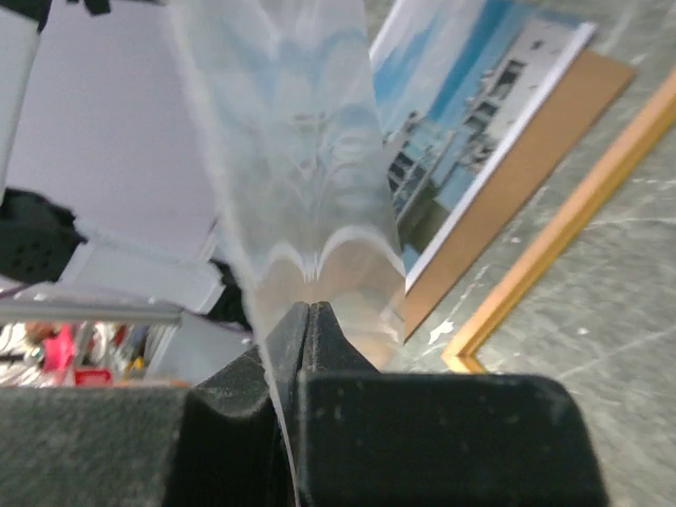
> What depth does the camera see the point at [529, 236] at? Reply in plain English.
The estimated depth of the point at [529, 236] from the camera is 48 cm.
> Does the point at [109, 187] lie farther from the camera than the point at [113, 409]? True or false?
True
> The point at [492, 106] vs the point at [161, 357]: is the first one farther from the camera? True or false?
False
> How far apart are the point at [630, 371] and the point at [492, 106] in real space, point to point? Reply in plain English.
From the point at [630, 371] to the point at [492, 106] it is 31 cm.
> What's the range from the camera to the point at [376, 53]? Reply in plain English.
The point at [376, 53] lies at roughly 68 cm from the camera.
> Can you tell how far the point at [630, 371] is from the camera? Reply in plain English.
The z-distance from the camera to the point at [630, 371] is 40 cm.
> how far between the point at [529, 236] and the point at [109, 187]
Reply in plain English.
In the real scene, the point at [529, 236] and the point at [109, 187] are separated by 67 cm, point to point.
> The point at [113, 409] is how far from the point at [376, 53]? Reply in plain English.
From the point at [376, 53] to the point at [113, 409] it is 72 cm.
